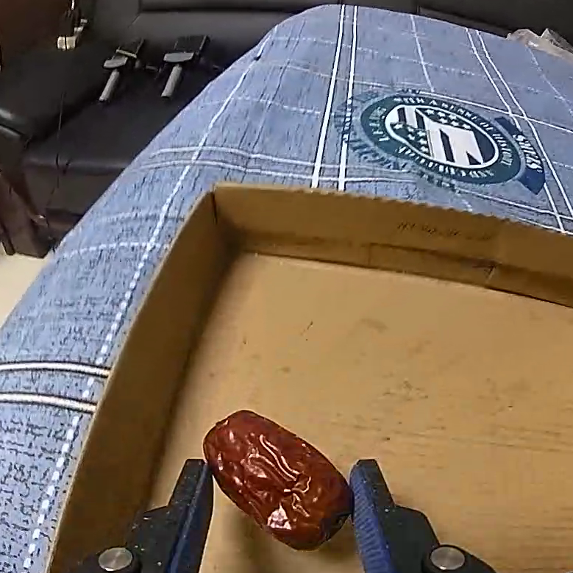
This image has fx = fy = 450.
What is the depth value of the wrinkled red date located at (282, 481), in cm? The distance between the lens and the wrinkled red date located at (282, 481) is 11.0 cm.
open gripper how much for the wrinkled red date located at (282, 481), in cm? The width across the wrinkled red date located at (282, 481) works out to 2.4 cm.
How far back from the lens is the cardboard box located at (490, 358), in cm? Seen from the camera, the cardboard box located at (490, 358) lies at a depth of 17.5 cm.
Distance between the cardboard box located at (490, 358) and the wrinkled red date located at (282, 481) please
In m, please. Between the cardboard box located at (490, 358) and the wrinkled red date located at (282, 481), the distance is 0.113 m.
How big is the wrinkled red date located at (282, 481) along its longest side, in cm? The longest measurement of the wrinkled red date located at (282, 481) is around 4.3 cm.
